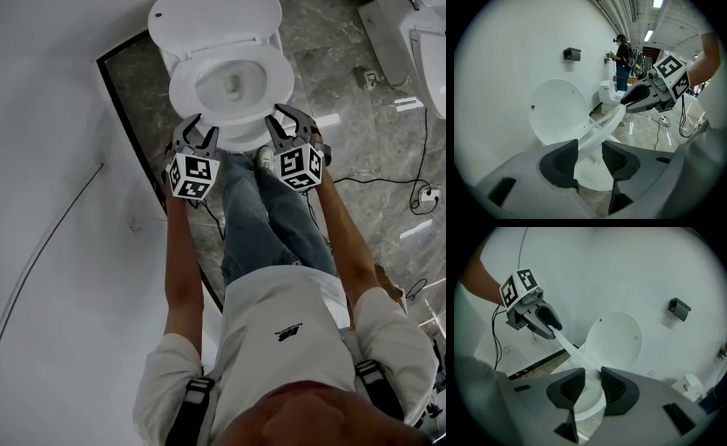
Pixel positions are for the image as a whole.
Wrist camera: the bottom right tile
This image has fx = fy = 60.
<question>What is the depth value of pixel 549,313? Roughly is fine. Write numbers in words.</question>
<answer>One hundred eighty-four millimetres</answer>
<question>What's the camera depth reading for pixel 605,310? Roughly is fine. Write numbers in words.</question>
<answer>Six hundred seventy-one millimetres</answer>
<question>For this image, determine the depth of pixel 560,316. Roughly is fine. Write numbers in words.</question>
<answer>Seven hundred forty-four millimetres</answer>
<question>Could you check if pixel 645,304 is closer to the camera than 800 millimetres?</question>
<answer>Yes</answer>
<question>Compare the depth of pixel 567,337 and pixel 554,336; which is closer to the camera?</question>
<answer>Pixel 554,336</answer>
